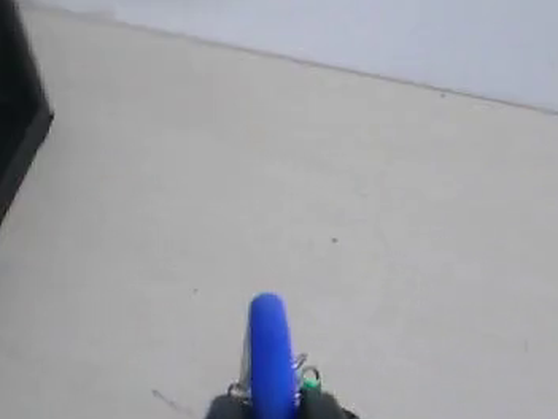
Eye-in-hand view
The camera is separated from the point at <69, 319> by 399 millimetres.
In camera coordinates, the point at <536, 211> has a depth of 450 millimetres.
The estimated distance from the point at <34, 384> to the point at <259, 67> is 236 millimetres.
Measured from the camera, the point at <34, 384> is 380 millimetres away.
